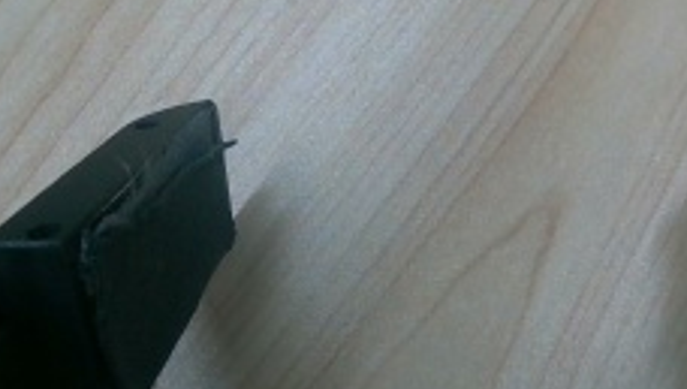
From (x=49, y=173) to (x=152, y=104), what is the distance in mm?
19

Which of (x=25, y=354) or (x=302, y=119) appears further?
(x=302, y=119)

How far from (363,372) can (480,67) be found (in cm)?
5.3

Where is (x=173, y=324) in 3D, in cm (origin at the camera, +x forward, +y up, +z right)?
(8.0, -1.5, -1.9)

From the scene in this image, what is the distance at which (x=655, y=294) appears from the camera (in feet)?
0.301

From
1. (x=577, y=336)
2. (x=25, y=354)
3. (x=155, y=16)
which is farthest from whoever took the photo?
(x=155, y=16)

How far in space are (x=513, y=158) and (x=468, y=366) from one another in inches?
1.30

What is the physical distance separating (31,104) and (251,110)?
0.123 feet

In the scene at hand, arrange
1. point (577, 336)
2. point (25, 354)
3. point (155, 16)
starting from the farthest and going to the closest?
point (155, 16)
point (577, 336)
point (25, 354)

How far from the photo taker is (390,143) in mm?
106

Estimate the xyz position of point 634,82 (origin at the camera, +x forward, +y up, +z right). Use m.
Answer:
(0.104, 0.019, 0.049)

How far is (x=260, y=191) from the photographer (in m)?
0.106

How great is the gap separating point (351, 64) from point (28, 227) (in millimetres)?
61

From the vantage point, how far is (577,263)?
0.095m

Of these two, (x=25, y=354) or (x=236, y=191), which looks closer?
(x=25, y=354)

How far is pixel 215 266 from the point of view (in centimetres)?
9.9

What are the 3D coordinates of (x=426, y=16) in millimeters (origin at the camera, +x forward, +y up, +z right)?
(114, 32, 15)

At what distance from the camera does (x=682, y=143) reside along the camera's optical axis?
0.099 m

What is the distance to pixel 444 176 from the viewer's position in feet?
0.338

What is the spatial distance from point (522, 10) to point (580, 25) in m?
0.011

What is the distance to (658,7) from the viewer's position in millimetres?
108

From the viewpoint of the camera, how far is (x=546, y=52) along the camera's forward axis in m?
0.108
